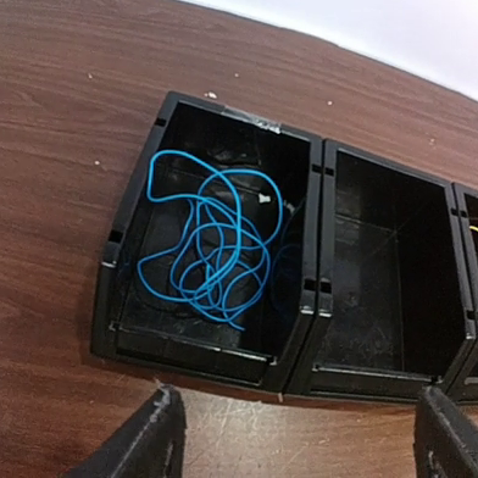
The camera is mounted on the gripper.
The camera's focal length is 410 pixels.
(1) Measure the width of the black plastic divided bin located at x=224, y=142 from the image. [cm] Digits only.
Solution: 11.9
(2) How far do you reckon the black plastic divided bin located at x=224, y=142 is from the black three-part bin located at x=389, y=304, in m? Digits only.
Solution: 0.192
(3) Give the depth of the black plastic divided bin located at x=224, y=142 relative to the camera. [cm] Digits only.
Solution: 30.2
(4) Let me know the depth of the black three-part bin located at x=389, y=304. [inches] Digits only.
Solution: 13.3
